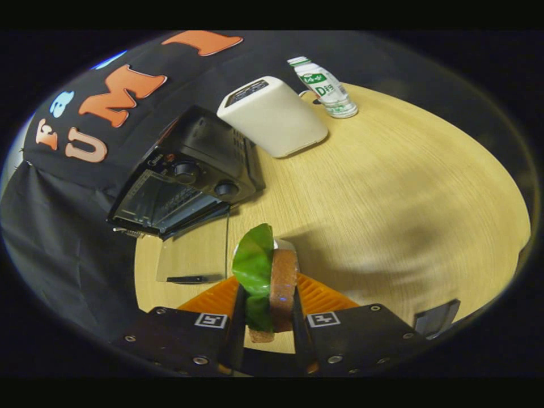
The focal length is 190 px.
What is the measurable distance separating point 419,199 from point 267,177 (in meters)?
0.242

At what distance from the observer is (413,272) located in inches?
5.31

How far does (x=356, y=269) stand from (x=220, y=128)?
1.134ft

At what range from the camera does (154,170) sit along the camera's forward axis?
22.2 centimetres

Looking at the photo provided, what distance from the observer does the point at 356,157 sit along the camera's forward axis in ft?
0.773

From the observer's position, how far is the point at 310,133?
278mm

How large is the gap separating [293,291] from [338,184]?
7.06 inches

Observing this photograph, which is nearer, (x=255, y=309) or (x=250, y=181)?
(x=255, y=309)

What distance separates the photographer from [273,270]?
110mm

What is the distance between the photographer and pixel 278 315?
0.095 metres

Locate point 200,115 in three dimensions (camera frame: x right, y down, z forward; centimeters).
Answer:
(-13.2, -19.0, 29.1)

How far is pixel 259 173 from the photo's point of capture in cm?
33.8

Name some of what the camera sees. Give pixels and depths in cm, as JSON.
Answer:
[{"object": "white box-shaped appliance", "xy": [271, 116], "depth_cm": 24.3}, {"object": "black toaster oven", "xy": [195, 161], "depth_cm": 23.0}, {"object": "food", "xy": [256, 262], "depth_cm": 11.3}, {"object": "handle", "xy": [187, 279], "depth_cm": 31.1}, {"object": "small plastic bottle", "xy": [325, 88], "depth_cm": 24.7}, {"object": "round wooden table", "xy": [399, 187], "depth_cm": 18.2}]

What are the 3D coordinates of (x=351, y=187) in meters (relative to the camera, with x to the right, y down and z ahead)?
(0.101, -0.025, 0.222)

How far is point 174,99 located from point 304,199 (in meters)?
0.661

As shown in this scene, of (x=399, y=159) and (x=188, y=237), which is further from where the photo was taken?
(x=188, y=237)

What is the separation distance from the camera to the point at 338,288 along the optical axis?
0.176 metres

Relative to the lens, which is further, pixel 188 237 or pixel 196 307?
pixel 188 237
